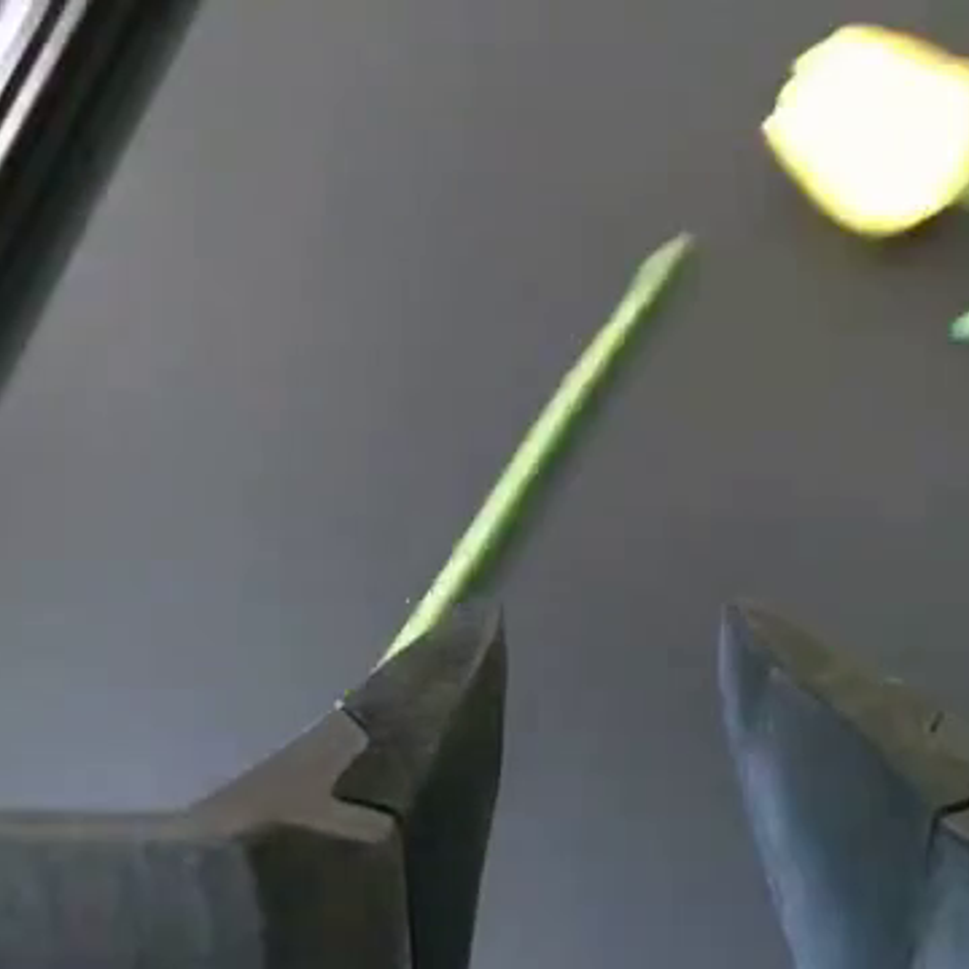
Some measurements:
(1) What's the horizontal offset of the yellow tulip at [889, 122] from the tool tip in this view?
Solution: 0.06 m to the right
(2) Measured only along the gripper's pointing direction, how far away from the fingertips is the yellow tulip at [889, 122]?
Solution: around 0.11 m
